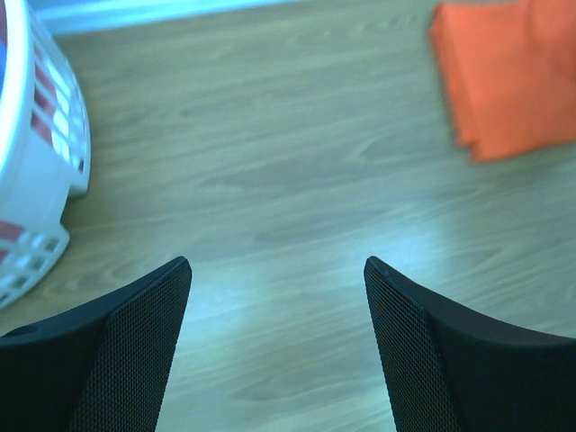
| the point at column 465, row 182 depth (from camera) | 408 mm |
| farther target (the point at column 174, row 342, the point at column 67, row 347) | The point at column 174, row 342 |
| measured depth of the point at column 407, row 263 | 380 mm |
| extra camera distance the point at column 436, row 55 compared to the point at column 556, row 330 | 82 mm |
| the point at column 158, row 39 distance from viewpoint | 438 mm |
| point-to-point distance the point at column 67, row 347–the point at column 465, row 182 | 426 mm |
